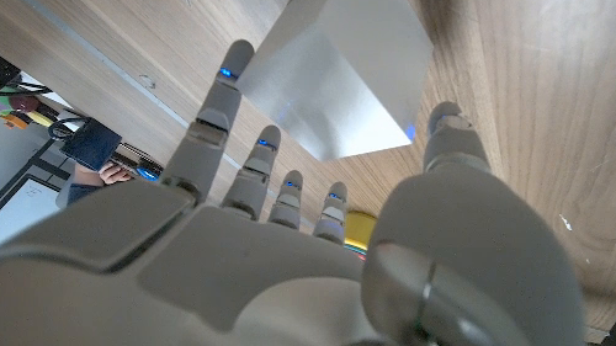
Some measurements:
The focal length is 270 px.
### I'd like to know which is nearer the camera: pixel (141,88) or pixel (91,136).
Pixel (141,88).

### Give me the range from the camera to pixel (11,190). Give it in centimetres.
153.2 cm.

### need distance pixel (428,52) to pixel (163,129)
Give it in centimetres.
41.5 cm.

### Pixel (428,52) and pixel (308,208): which one is nearer to the camera?
Pixel (428,52).

### How far apart are pixel (20,33) and pixel (91,136) in real space, point to point? Give it in centimetres.
35.0 cm.

### Say whether pixel (163,129) is located less than 60 cm from the camera that shot this.
Yes.

### depth of pixel (20,33)
Give it in centimetres.
35.9 cm.

